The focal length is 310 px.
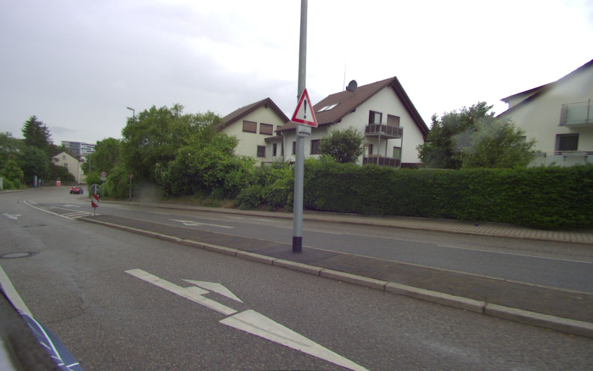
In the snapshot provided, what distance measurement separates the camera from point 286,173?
21.2 metres

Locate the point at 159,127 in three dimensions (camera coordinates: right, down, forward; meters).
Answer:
(-13.09, -5.49, 30.42)

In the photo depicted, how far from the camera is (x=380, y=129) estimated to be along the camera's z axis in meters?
27.4

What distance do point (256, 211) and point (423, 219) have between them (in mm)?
10524

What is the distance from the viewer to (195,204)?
1011 inches

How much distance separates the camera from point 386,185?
1469cm

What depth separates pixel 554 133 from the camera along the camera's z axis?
1983 centimetres

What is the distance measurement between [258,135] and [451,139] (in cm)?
2483

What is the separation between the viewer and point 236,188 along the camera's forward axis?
2278 centimetres

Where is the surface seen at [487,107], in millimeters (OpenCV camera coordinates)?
(13060, -4978, 20602)

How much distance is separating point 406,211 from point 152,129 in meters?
25.1

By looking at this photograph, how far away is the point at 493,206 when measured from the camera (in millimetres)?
11788

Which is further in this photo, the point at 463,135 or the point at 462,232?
the point at 463,135

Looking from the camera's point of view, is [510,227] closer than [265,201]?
Yes

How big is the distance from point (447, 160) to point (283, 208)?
1225 cm

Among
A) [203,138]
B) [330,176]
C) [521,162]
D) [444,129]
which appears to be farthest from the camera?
[203,138]

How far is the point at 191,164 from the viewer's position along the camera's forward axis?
25.4 m

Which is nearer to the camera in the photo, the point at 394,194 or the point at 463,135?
the point at 394,194

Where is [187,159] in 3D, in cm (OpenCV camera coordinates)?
(-876, -199, 2570)

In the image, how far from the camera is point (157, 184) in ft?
99.0

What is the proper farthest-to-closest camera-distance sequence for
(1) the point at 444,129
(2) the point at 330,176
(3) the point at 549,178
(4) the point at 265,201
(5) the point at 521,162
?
(1) the point at 444,129
(4) the point at 265,201
(2) the point at 330,176
(5) the point at 521,162
(3) the point at 549,178

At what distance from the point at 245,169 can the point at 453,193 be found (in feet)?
47.4

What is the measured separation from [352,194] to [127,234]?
1035cm
